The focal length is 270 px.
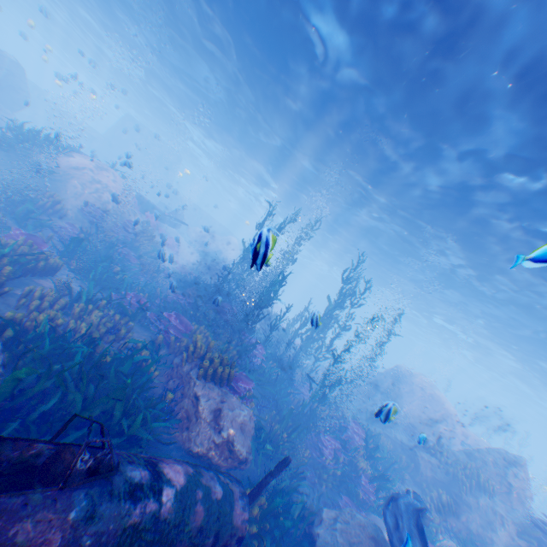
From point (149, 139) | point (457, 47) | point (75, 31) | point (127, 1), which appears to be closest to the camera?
point (457, 47)

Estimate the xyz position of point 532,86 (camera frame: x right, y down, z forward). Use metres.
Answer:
(7.04, -5.07, 7.42)

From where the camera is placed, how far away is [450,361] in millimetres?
53219

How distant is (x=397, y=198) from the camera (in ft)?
53.7

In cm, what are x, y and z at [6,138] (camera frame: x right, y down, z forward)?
(-1256, -633, 1286)

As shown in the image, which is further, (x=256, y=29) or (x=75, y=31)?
(x=75, y=31)

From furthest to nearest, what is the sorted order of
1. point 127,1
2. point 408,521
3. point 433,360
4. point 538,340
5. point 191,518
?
point 433,360 > point 538,340 > point 127,1 > point 408,521 > point 191,518

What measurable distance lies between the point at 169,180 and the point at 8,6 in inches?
1305

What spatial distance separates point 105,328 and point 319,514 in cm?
767

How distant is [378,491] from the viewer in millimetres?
10609

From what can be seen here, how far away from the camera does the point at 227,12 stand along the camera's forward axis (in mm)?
12383

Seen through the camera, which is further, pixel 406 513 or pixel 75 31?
pixel 75 31

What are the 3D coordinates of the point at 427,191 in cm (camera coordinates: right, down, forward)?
(792, -419, 1404)

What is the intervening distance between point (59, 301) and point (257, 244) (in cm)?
723

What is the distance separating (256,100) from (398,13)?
35.6 ft

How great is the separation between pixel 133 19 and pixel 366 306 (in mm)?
59766

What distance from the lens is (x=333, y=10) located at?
30.1 ft

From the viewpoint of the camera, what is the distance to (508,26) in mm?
6707

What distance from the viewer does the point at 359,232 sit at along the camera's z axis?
25.5 m

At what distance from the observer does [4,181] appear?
10.7 metres

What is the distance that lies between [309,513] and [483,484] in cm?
937

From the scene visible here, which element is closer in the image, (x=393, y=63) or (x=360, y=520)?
(x=360, y=520)

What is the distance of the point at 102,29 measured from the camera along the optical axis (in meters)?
23.8
